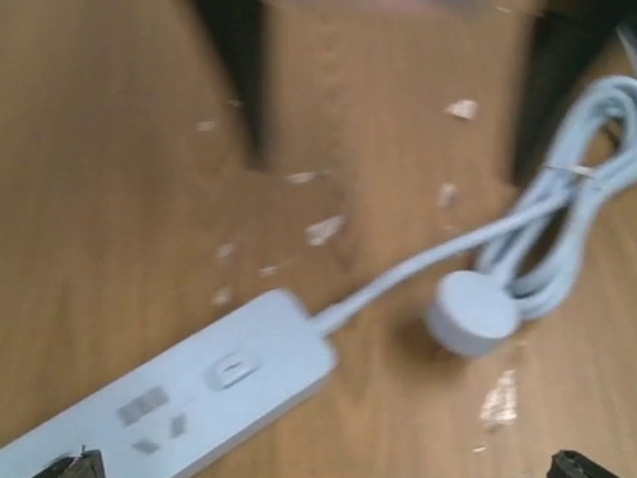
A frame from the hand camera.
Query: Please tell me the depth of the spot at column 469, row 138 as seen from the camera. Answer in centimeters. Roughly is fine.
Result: ~34 cm
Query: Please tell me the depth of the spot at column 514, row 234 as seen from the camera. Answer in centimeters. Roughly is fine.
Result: ~30 cm
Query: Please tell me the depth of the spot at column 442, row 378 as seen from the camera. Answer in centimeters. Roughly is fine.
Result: ~27 cm
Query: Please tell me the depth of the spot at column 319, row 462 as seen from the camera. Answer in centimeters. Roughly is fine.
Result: ~24 cm
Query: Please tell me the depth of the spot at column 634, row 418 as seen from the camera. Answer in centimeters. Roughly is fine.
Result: ~26 cm
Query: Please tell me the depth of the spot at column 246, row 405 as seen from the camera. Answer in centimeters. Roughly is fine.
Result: ~22 cm
